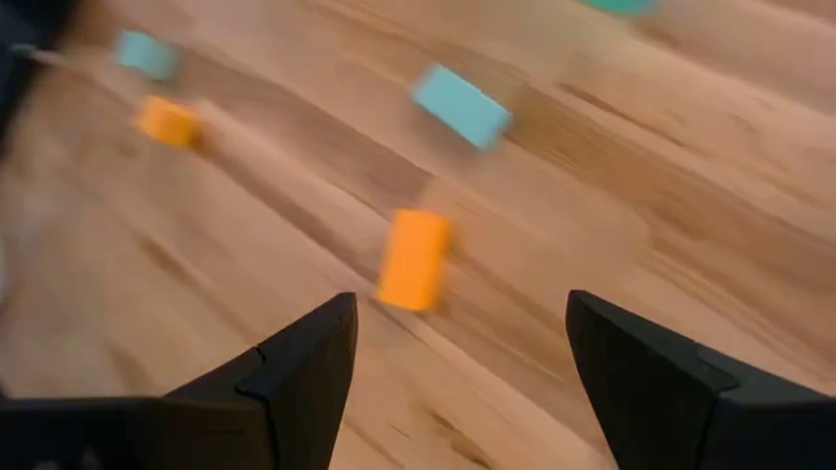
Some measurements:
<question>What's the actual width across the teal block near column 446, row 95? [mm]</question>
<answer>About 30mm, judging by the image.</answer>
<question>Determine whether the small orange block near column 419, row 235 is narrower than 20mm. Yes or no?</question>
<answer>no</answer>
<question>Tell me how long the small orange block near column 419, row 235 is, end to end. [mm]</question>
<answer>60mm end to end.</answer>
<question>How far off is the small orange block near column 419, row 235 from the teal block near column 446, row 95? [mm]</question>
<answer>Close to 96mm.</answer>
<question>How far off is the small orange block near column 419, row 235 from whoever took this picture? [mm]</question>
<answer>266mm from the camera.</answer>
<question>What's the depth of the teal block near column 446, row 95 in this frame? [mm]</question>
<answer>Approximately 282mm.</answer>
